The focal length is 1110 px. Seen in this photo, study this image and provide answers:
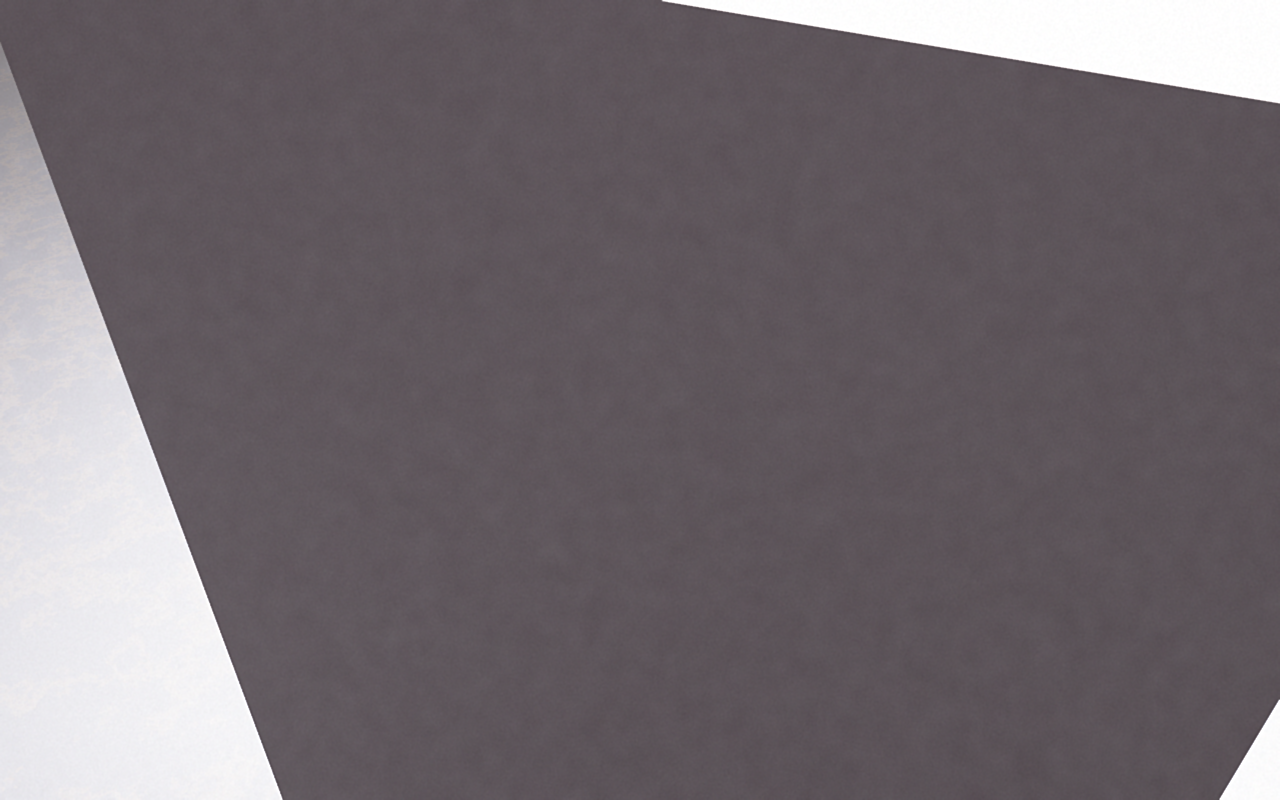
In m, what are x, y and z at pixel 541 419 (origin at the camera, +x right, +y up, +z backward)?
(-0.019, -0.004, -0.216)

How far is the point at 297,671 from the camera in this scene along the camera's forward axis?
32.9 cm

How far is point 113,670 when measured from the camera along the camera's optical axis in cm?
88.0

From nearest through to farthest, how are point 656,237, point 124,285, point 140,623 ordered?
point 656,237, point 124,285, point 140,623

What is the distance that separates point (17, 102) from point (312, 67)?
5.932 feet

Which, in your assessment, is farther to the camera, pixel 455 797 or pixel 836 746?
pixel 455 797

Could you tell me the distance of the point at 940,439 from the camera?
177 millimetres

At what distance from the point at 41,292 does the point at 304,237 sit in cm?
125.8

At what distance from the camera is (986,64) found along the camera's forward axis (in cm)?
14.0

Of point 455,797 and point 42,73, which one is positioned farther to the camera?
point 455,797

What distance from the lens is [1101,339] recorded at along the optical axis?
15.5cm

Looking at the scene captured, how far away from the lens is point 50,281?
1.32 m

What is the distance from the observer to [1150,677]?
186mm

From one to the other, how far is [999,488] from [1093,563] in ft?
0.06

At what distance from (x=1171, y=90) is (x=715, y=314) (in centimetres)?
7.5

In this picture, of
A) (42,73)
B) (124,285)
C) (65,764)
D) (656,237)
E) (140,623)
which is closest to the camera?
(656,237)

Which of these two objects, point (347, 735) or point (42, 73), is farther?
point (347, 735)

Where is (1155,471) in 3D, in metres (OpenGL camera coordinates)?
(0.076, -0.010, -0.163)

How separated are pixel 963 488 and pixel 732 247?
0.179ft

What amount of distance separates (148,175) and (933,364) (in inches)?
6.30

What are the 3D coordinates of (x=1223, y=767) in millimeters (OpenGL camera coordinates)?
(100, -63, -191)

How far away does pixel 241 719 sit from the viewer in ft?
2.77

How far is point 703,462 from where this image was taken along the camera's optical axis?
0.20 meters
